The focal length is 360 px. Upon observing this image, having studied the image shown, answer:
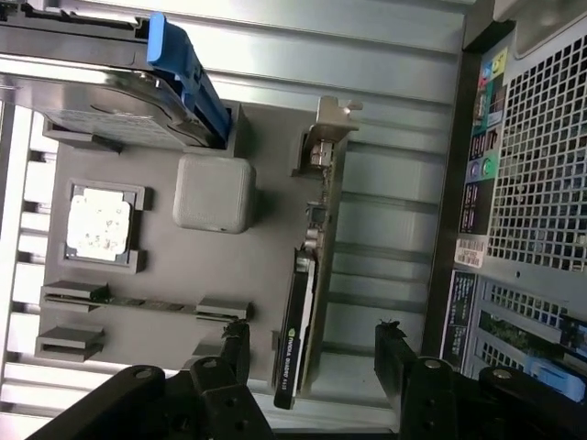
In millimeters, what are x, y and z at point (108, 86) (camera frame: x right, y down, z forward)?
(-69, -51, 133)

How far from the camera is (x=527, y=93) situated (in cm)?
20.6

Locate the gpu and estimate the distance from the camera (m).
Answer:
(307, 276), 0.201 m

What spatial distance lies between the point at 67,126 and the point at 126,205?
6.4 centimetres

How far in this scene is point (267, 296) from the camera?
0.279 meters

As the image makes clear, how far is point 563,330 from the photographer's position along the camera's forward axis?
0.158 metres

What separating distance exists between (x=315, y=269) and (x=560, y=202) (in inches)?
4.92

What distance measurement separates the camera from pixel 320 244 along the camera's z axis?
0.199 m

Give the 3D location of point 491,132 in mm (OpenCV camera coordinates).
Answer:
(133, -62, 240)

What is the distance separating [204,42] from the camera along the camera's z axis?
0.280 meters

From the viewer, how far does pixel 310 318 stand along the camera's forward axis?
20.4 centimetres

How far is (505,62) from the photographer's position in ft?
0.760

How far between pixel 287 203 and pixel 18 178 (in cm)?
21.2

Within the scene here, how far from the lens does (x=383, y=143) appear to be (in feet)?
0.923

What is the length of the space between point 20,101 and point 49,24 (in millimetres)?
65

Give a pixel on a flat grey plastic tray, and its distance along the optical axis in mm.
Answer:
(261, 266), 279 mm

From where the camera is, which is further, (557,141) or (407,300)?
(407,300)

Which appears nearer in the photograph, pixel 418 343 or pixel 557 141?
pixel 557 141

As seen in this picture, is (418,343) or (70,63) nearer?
(70,63)
